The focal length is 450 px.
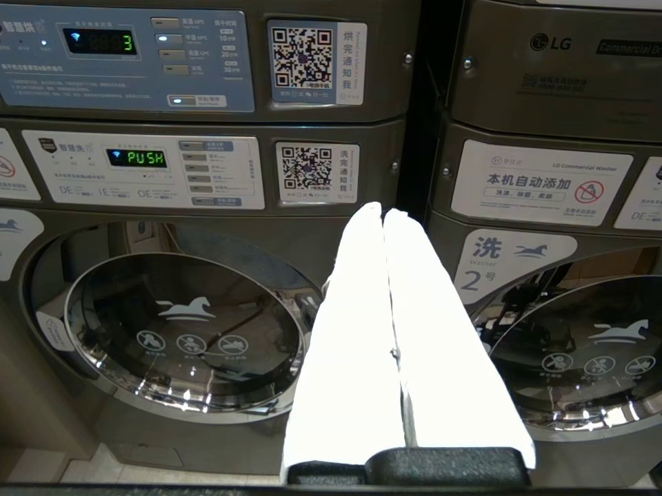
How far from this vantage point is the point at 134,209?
609mm

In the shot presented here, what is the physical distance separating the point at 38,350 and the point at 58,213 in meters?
0.410

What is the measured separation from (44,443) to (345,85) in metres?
1.208

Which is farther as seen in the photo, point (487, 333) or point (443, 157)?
point (487, 333)

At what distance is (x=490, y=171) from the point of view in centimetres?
54.8

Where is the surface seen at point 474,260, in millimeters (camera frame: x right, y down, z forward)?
(204, 17, 643)

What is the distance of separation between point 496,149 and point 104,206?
1.666 feet

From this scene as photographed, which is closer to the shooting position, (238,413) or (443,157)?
(443,157)

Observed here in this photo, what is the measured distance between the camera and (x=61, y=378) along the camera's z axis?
3.116 ft

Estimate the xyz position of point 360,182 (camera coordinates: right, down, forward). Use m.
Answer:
(0.037, -0.084, 0.582)

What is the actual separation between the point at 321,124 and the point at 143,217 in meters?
0.281

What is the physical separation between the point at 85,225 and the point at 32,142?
0.130 meters

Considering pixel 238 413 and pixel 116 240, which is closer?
pixel 116 240

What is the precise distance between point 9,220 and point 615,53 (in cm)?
78.1

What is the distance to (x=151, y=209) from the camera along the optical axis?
1.991ft

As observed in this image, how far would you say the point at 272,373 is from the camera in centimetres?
87.8

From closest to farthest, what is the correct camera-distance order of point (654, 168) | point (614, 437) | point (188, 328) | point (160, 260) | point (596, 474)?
point (654, 168), point (160, 260), point (188, 328), point (614, 437), point (596, 474)

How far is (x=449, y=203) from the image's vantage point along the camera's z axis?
1.959ft

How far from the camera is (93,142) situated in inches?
21.40

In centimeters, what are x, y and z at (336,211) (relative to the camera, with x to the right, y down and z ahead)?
(0.6, -4.9, 61.1)

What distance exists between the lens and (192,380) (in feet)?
2.972

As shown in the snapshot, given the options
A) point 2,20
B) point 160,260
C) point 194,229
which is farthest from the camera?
point 160,260

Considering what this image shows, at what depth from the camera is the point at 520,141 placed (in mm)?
517
